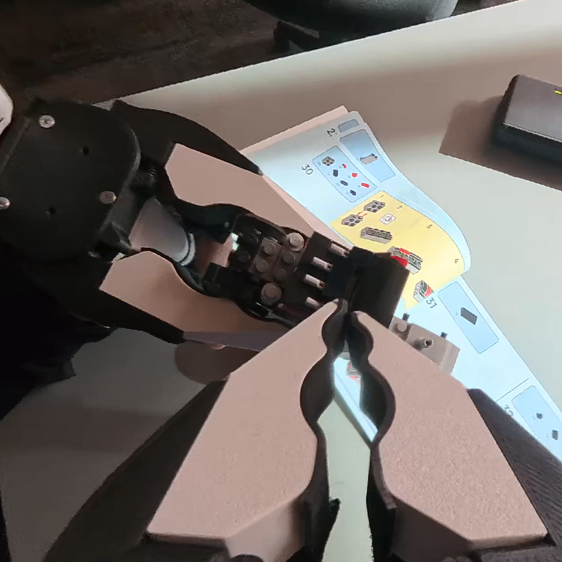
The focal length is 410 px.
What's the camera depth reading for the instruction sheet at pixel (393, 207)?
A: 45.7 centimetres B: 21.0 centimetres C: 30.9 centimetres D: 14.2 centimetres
C

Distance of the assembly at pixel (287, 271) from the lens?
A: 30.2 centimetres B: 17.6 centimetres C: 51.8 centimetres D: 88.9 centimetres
B

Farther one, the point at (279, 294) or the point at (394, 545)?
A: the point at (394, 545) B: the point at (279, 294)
B

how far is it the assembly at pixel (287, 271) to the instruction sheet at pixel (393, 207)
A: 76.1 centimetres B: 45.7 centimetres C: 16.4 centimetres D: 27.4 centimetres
C

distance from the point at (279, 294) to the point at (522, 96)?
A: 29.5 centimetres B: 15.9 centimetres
A

